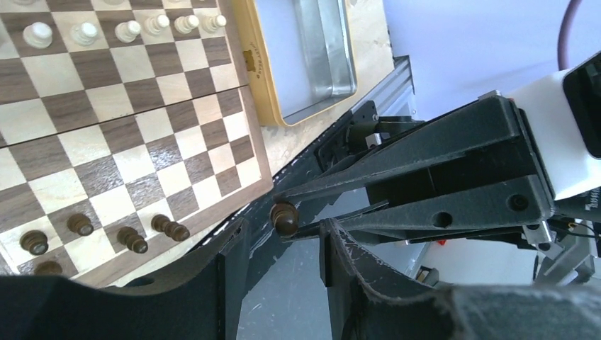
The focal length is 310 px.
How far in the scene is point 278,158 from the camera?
461 mm

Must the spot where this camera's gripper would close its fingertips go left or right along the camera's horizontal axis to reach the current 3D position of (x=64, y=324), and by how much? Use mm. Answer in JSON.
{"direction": "left", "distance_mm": 21}

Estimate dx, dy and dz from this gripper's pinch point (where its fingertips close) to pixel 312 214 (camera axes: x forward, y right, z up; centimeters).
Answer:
(37.6, 2.1, -4.7)

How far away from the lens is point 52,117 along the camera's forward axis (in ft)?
0.785

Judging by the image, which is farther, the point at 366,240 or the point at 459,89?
the point at 459,89

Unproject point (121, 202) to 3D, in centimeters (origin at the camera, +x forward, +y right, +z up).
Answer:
(28.4, -17.2, -2.7)

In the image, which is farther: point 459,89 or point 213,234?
point 459,89

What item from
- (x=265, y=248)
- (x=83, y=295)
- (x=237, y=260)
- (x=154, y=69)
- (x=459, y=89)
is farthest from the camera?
(x=459, y=89)

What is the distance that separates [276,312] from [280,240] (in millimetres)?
121

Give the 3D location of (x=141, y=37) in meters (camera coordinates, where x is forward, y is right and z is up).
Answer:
(0.280, -0.152, 0.126)

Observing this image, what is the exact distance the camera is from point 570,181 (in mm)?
143

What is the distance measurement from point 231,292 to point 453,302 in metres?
0.084

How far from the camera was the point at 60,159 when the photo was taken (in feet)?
0.808

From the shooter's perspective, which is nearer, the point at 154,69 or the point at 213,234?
the point at 154,69

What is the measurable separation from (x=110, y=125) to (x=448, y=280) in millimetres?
2594

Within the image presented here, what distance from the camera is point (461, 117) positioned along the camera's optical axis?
5.86 inches

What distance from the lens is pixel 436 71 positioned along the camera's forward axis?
700 millimetres

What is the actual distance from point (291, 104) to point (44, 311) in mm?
456

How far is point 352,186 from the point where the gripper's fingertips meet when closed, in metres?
0.040

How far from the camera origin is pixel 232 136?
0.367m

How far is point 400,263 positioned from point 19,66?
2.689 ft

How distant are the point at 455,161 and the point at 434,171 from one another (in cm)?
1.3

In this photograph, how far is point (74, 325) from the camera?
0.037 metres

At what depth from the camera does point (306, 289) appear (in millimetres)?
537

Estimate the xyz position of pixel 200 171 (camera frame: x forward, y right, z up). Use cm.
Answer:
(34.1, -11.7, 0.1)

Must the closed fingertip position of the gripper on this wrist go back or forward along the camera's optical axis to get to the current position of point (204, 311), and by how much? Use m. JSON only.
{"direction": "back", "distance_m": 0.074}

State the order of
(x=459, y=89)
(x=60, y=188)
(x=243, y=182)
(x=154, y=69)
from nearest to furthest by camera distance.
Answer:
(x=60, y=188) < (x=154, y=69) < (x=243, y=182) < (x=459, y=89)
